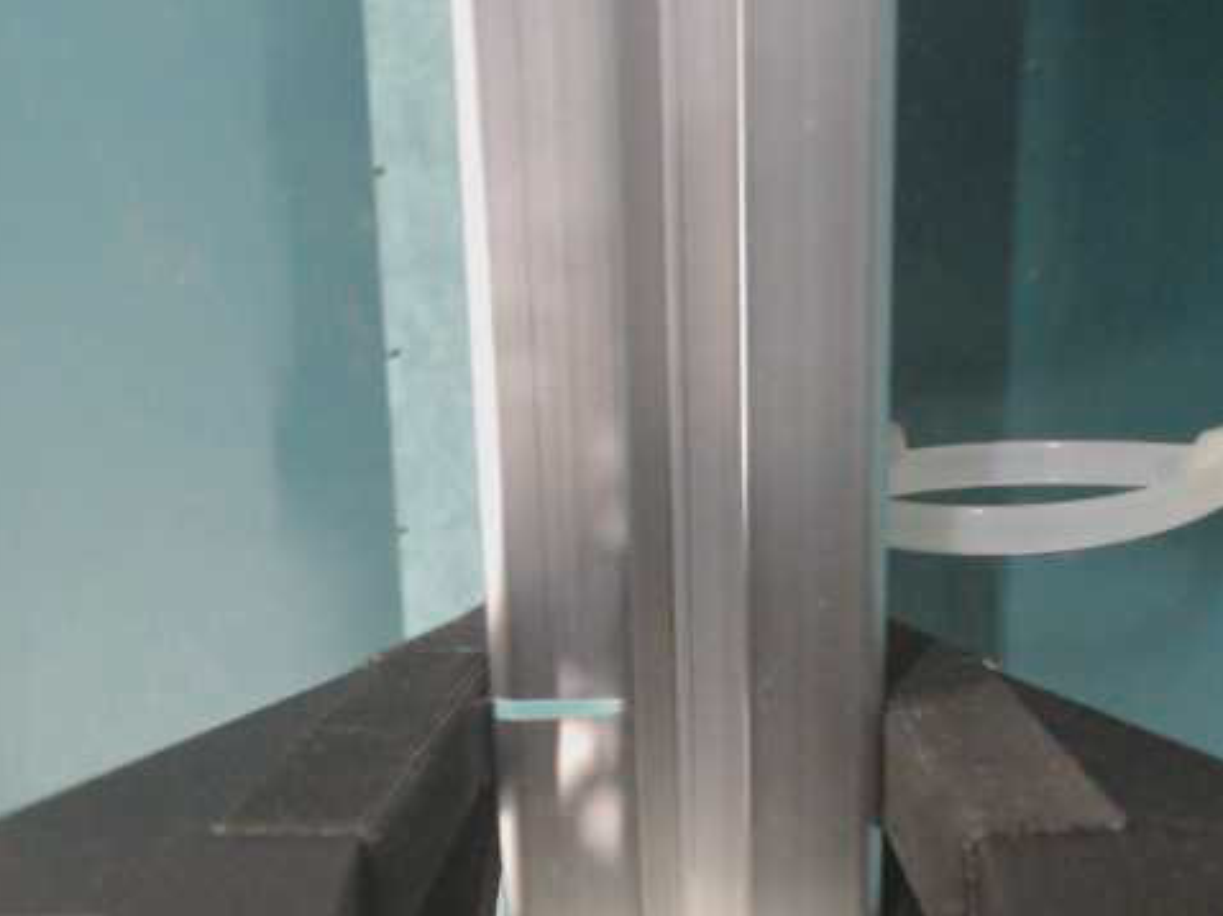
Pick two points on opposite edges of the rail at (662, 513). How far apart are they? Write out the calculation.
Real span ≈ 2.8 cm
Edge pixels: (484, 513), (881, 513)
Span in the image = 881 − 484 = 397 px
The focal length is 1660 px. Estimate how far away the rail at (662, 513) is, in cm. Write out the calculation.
Depth = focal length × real span ÷ span in the image = 1660 × 2.8 ÷ 397 = 11.7 cm
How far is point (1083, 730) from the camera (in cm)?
11.0
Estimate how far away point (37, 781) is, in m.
0.197
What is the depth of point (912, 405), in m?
0.184
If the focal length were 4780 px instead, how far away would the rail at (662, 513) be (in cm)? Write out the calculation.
Depth = focal length × real span ÷ span in the image = 4780 × 2.8 ÷ 397 = 33.7 cm
